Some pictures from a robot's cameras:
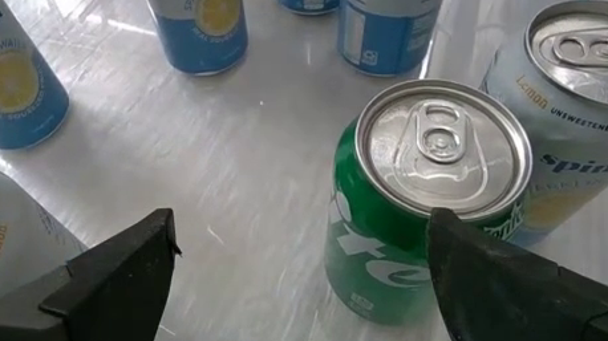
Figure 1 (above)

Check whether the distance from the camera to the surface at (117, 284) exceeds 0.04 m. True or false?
true

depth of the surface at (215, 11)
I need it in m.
0.277 m

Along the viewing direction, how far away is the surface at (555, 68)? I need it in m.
0.162 m

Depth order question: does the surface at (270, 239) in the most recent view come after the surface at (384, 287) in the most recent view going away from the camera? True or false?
true

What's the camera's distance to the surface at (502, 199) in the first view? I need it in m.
0.136 m

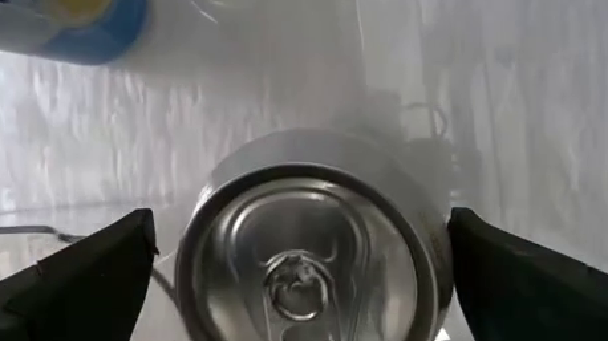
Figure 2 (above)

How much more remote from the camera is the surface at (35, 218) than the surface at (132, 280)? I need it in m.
0.152 m

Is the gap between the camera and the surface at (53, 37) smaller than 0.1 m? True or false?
false

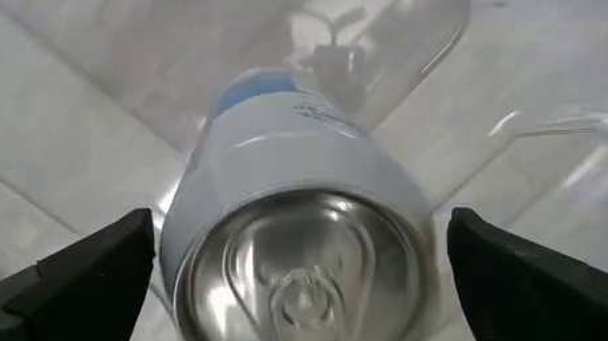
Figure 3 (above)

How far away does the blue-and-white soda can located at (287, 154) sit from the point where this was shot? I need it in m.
0.093 m

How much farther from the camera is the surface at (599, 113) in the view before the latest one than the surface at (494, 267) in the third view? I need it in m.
0.108 m

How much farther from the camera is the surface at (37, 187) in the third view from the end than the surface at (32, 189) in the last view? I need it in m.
0.067 m

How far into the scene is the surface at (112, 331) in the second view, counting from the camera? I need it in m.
0.081 m

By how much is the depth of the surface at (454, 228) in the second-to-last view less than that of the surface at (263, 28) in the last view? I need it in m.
0.092 m

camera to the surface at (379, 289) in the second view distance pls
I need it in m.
0.093 m

